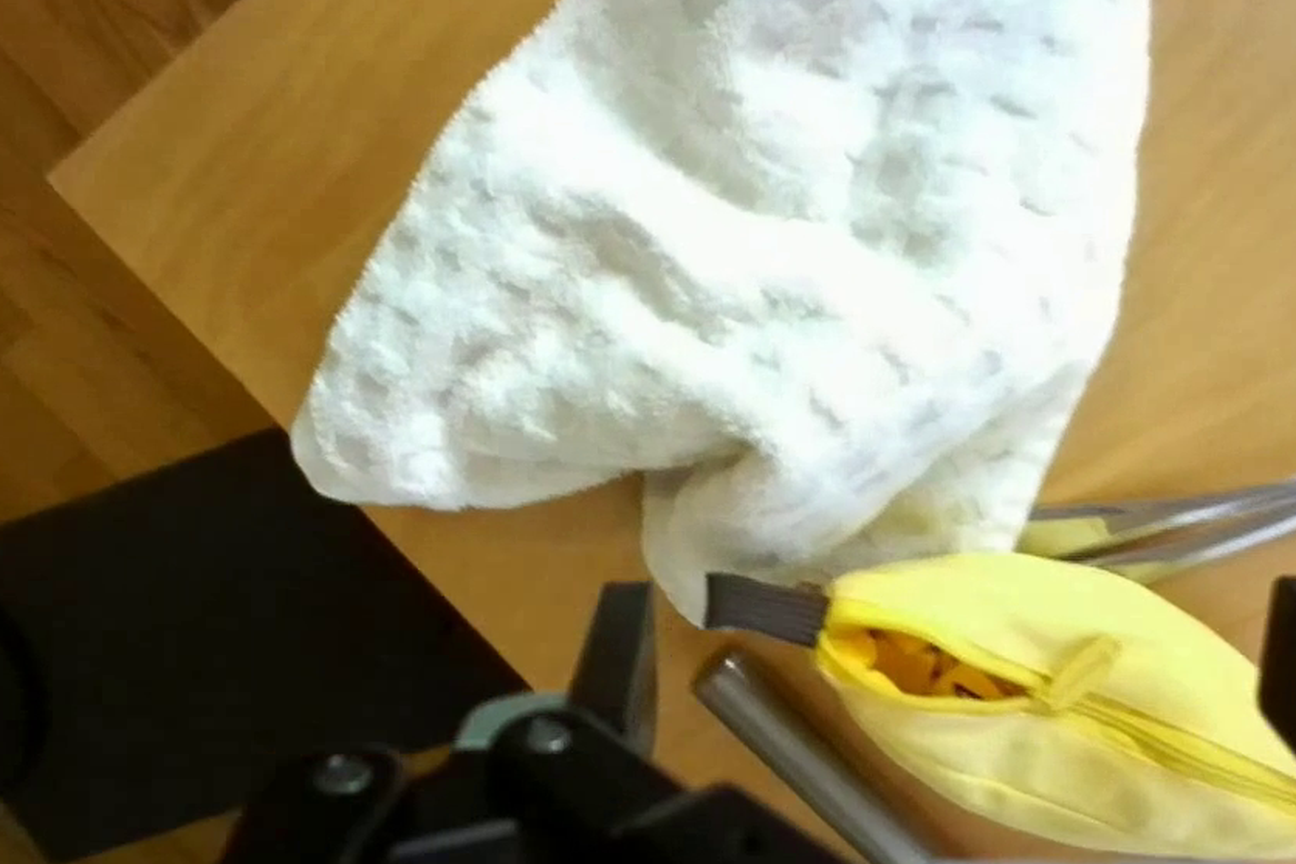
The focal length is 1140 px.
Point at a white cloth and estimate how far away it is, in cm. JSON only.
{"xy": [742, 277], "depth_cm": 27.1}
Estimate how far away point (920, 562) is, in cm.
32.9
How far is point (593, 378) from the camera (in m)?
0.281
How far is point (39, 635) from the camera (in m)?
1.272
